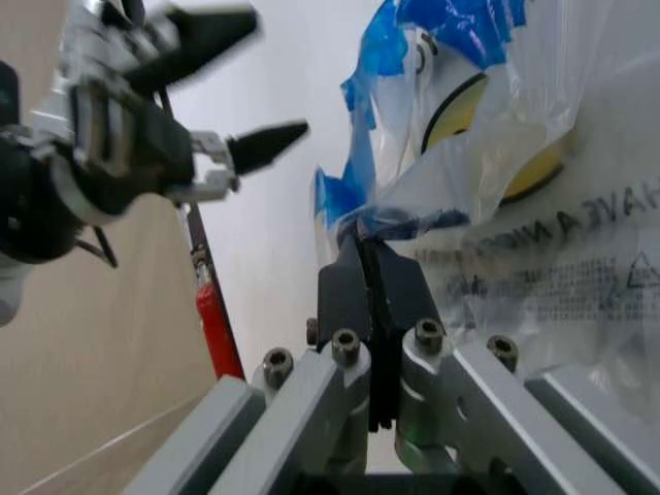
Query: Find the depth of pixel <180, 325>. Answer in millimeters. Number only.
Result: 2007
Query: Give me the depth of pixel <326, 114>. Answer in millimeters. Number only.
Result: 496
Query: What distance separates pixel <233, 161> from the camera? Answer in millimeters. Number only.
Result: 253
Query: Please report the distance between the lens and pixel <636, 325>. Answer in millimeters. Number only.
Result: 270
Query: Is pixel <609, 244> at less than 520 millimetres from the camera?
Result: Yep
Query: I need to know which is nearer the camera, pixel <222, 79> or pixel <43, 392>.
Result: pixel <222, 79>
